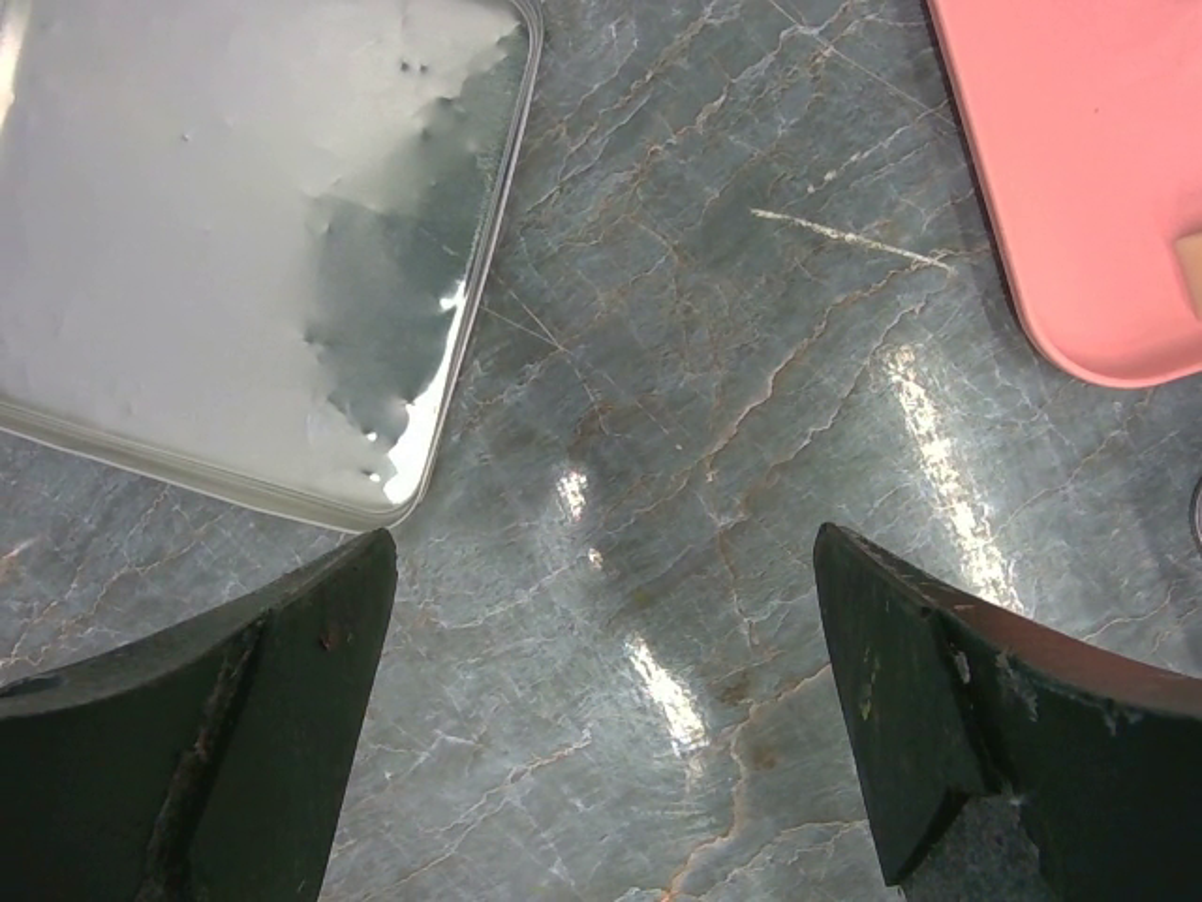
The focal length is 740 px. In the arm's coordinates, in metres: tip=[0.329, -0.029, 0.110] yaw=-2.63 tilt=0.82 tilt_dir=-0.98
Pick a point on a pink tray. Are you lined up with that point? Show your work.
Pink tray: pixel (1078, 93)
Spot straight below the gripper: (630, 489)
Error right in the picture ≈ 0.138 m
Error up in the picture ≈ 0.125 m
Picture right, in the arm's axes = (cos(yaw), sin(yaw)) = (cos(-2.63), sin(-2.63)) = (-0.872, -0.490)
Picture up, in the arm's axes = (-sin(yaw), cos(yaw)) = (0.490, -0.872)
Move = error right × picture right + error up × picture up = 0.138 × (-0.872, -0.490) + 0.125 × (0.490, -0.872) = (-0.059, -0.177) m
Target = tip + move = (0.329, -0.029) + (-0.059, -0.177) = (0.270, -0.206) m
Distance to move = √((-0.059)² + (-0.177)²) = 0.187 m
Lined up (within 0.02 m)? 0.187 ≥ 0.02, so no
